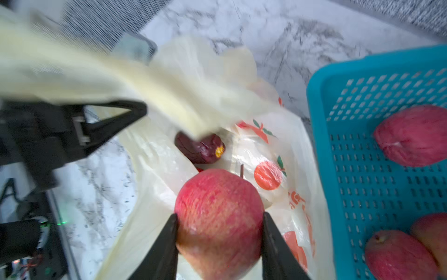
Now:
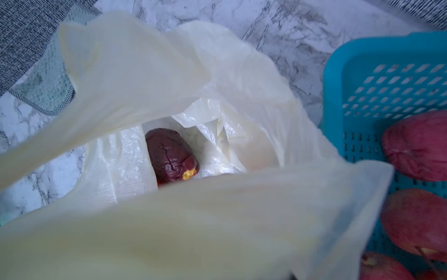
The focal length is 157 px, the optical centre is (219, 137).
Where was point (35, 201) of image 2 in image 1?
[91, 194]
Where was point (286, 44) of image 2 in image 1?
[307, 57]
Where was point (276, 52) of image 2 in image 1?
[299, 63]
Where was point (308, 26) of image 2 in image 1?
[326, 41]
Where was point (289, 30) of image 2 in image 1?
[309, 45]
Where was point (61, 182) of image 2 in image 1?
[112, 177]
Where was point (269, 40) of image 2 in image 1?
[292, 54]
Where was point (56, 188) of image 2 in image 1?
[108, 182]
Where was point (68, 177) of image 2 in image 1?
[119, 173]
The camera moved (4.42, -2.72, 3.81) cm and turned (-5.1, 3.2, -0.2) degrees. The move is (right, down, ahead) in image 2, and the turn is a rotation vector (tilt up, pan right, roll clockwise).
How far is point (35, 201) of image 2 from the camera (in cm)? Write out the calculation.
Same point in image 1: (91, 194)
Lens distortion: small
Corrected for the turn = (91, 194) rotated by (5.1, -3.2, 0.2) degrees = (79, 181)
Disparity in x = 79 - 35 = 44 px
Pixels from centre = 79 - 219 = -140 px
Depth = (focal length * move right - pixels from centre * move ahead) / disparity = (157 * 4.42 - (-140) * 3.81) / 44 = (693.94 - (-533.4)) / 44 = 1227.34 / 44 = 27.9 cm
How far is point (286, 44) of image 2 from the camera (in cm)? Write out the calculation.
Same point in image 1: (307, 57)
Lens distortion: small, but non-square pixels can throw off triangulation
Depth by eye ~ 26.6 cm
